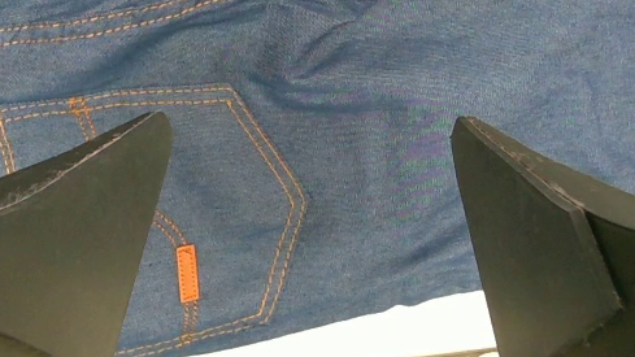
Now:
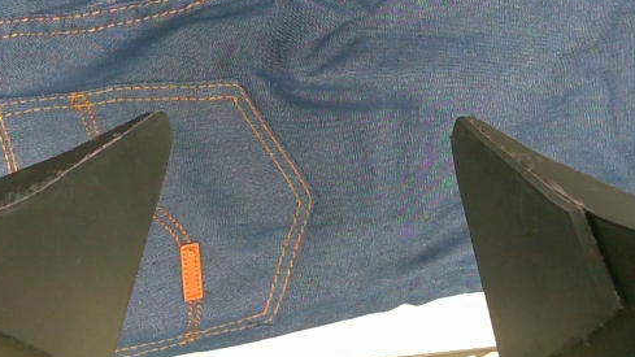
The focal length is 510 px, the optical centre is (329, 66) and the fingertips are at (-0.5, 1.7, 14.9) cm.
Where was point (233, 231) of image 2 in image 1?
[228, 233]
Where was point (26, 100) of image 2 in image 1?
[26, 106]
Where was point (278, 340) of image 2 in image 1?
[274, 342]
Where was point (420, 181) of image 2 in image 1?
[410, 181]
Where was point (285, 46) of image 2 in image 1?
[276, 50]
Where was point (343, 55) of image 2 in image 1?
[333, 58]
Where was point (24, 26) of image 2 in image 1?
[24, 34]
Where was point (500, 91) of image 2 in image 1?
[485, 92]
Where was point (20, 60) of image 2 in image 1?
[20, 66]
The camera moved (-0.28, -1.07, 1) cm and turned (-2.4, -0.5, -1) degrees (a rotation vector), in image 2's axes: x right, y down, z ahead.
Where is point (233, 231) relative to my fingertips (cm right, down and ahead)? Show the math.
Match in image 1: (228, 233)
Lens distortion: small
With the camera's turn undone = (228, 233) rotated by (2.4, 0.5, 1) degrees = (231, 208)
Disparity in y = 208 − 231 = -23 px
Pixels from centre = 208 − 66 = 142 px
Depth = (focal length × move down − pixels from centre × move ahead) / disparity = (510 × (-1.07) − 142 × 1) / (-23) = (-545.7 − 142) / (-23) = -687.7 / (-23) = 29.9 cm
Right of the camera = (x − centre x) × depth / focal length = (233 − 329) × 29.9 / 510 = -5.6 cm
Down from the camera = (y − centre y) × depth / focal length = (231 − 66) × 29.9 / 510 = 9.7 cm
From the fingertips = (right, down, depth) − fingertips = (-5.6, 9.7, 29.9) − (-0.5, 1.7, 14.9) = (-5.1, 8.0, 15.0) cm
Would the fingertips close on that exact spot? no
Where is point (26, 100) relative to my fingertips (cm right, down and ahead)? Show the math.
Match in image 1: (26, 106)
Lens distortion: small
With the camera's turn undone = (26, 106) rotated by (2.4, 0.5, 1) degrees = (32, 79)
Disparity in y = 79 − 100 = -21 px
Pixels from centre = 79 − 66 = 13 px
Depth = (focal length × move down − pixels from centre × move ahead) / disparity = (510 × (-1.07) − 13 × 1) / (-21) = (-545.7 − 13) / (-21) = -558.7 / (-21) = 26.6 cm
Right of the camera ≈ -16.0 cm
Down from the camera ≈ 1.8 cm
From the fingertips = (right, down, depth) − fingertips = (-16.0, 1.8, 26.6) − (-0.5, 1.7, 14.9) = (-15.5, 0.1, 11.7) cm
Would the fingertips close on that exact spot? no
